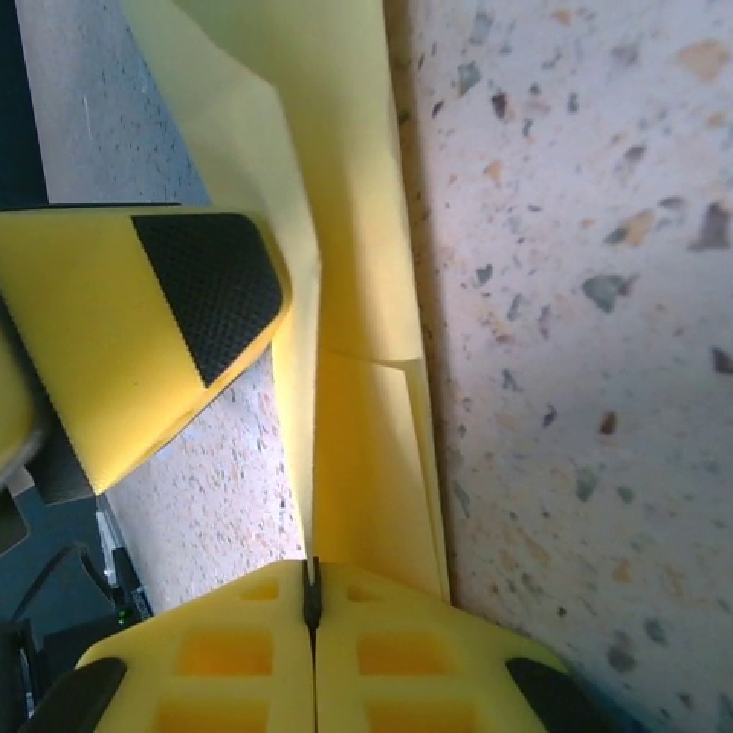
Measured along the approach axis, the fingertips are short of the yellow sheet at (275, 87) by 3.0 centimetres.
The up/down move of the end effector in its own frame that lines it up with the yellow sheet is 7.1 centimetres up.
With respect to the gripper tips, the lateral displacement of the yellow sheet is 0.6 centimetres to the left.
